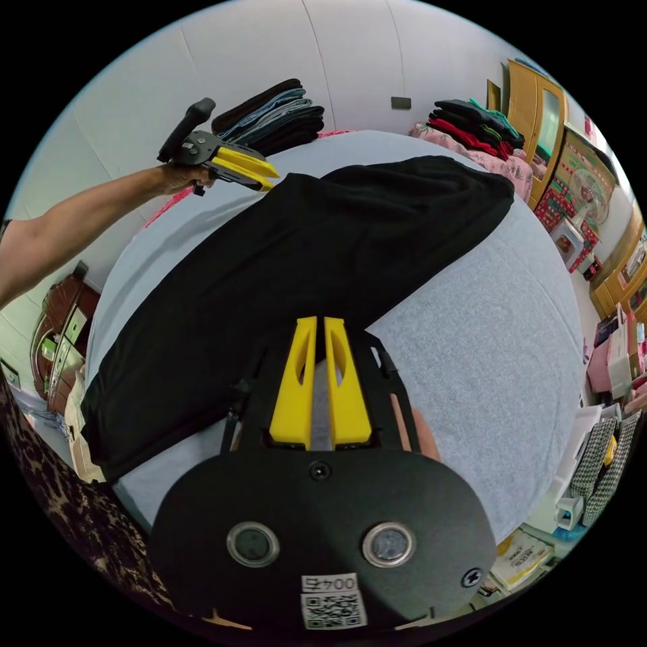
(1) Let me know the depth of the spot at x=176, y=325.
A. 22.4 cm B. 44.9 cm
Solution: A
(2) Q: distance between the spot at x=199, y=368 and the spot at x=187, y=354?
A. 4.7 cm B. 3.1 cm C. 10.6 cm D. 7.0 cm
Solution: B
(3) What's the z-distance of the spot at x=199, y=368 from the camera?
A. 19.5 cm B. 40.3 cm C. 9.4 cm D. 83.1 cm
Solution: A
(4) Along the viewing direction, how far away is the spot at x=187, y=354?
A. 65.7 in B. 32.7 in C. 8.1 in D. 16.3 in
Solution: C
